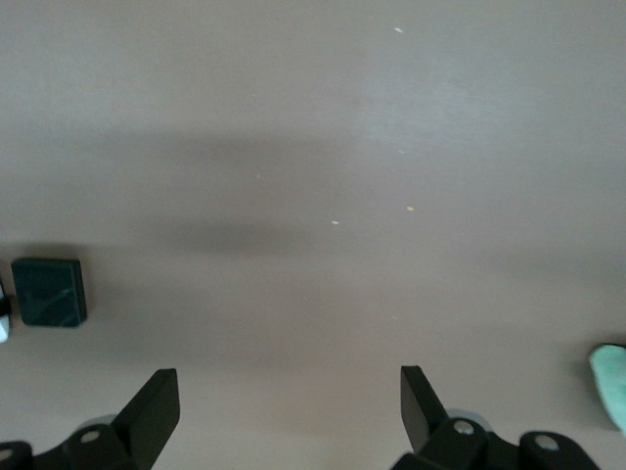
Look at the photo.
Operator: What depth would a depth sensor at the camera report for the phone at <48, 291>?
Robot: Roughly 43.8 centimetres.
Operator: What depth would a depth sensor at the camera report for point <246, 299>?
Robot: Roughly 44.8 centimetres.
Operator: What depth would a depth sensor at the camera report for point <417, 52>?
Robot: Roughly 36.7 centimetres.
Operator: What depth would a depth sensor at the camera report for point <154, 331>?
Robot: Roughly 46.4 centimetres.
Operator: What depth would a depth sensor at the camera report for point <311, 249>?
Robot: Roughly 42.8 centimetres.
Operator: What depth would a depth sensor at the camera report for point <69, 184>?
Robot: Roughly 41.7 centimetres.
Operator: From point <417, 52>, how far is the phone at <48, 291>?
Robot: Roughly 48.3 centimetres.
